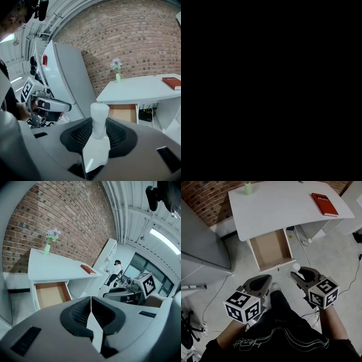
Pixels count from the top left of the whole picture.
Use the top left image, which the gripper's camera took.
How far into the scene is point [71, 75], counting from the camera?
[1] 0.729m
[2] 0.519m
1
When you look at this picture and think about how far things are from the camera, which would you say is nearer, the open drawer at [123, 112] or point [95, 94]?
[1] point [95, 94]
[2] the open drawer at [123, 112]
2
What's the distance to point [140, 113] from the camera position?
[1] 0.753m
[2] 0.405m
1
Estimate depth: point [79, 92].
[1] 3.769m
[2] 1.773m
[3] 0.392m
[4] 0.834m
4
